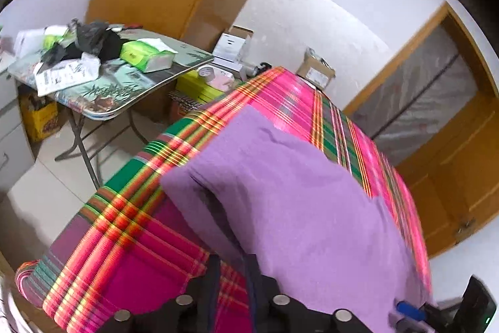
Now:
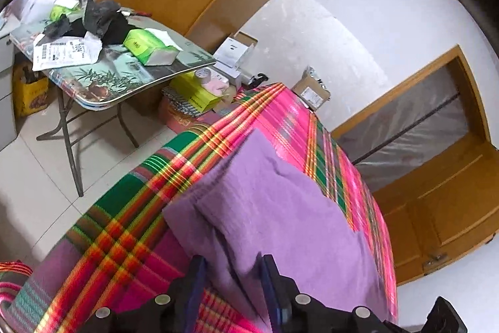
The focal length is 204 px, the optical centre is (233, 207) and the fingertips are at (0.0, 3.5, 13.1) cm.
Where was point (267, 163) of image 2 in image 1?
[262, 133]
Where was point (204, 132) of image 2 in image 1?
[199, 116]
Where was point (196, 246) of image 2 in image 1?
[194, 210]
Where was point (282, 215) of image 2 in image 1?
[281, 179]
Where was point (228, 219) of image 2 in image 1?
[223, 184]
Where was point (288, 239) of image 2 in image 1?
[291, 203]
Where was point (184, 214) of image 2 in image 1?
[177, 180]
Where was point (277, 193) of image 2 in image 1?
[272, 156]
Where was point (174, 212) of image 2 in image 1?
[169, 180]
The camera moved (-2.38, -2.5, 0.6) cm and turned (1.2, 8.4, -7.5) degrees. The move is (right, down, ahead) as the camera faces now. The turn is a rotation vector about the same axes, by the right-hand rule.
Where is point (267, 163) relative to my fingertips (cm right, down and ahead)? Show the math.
Match in image 1: (262, 133)
Lens distortion: small
With the camera's turn undone = (262, 133) rotated by (-1.2, -8.4, 7.5) degrees = (241, 141)
Shift in x = 241 − 267 = -26 px
Pixels from centre = 241 − 233 = 8 px
Depth = (focal length × move right − pixels from centre × move ahead) ÷ shift = (204 × (-2.38) − 8 × 0.6) ÷ (-26) = (-485.52 − 4.8) ÷ (-26) = -490.32 ÷ (-26) = 18.9 cm
Right of the camera = (x − centre x) × depth ÷ focal length = (267 − 233) × 18.9 ÷ 204 = 3.1 cm
Down from the camera = (y − centre y) × depth ÷ focal length = (163 − 207) × 18.9 ÷ 204 = -4.1 cm
From the fingertips = (right, down, depth) − fingertips = (3.1, -4.1, 18.9) − (0.0, 3.5, 13.1) = (3.1, -7.6, 5.8) cm
Would closing now pinch that exact spot? no
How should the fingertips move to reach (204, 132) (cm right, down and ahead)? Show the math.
Match in image 1: (199, 116)
Lens distortion: small
With the camera's turn undone = (199, 116) rotated by (-1.2, -8.4, 7.5) degrees = (180, 113)
Shift in x = 180 − 204 = -24 px
Pixels from centre = 180 − 233 = -53 px
Depth = (focal length × move right − pixels from centre × move ahead) ÷ shift = (204 × (-2.38) − (-53) × 0.6) ÷ (-24) = (-485.52 − (-31.8)) ÷ (-24) = -453.72 ÷ (-24) = 18.9 cm
Right of the camera ≈ -2.9 cm
Down from the camera ≈ -7.4 cm
From the fingertips = (right, down, depth) − fingertips = (-2.9, -7.4, 18.9) − (0.0, 3.5, 13.1) = (-2.9, -10.9, 5.8) cm
Would closing now pinch that exact spot? no
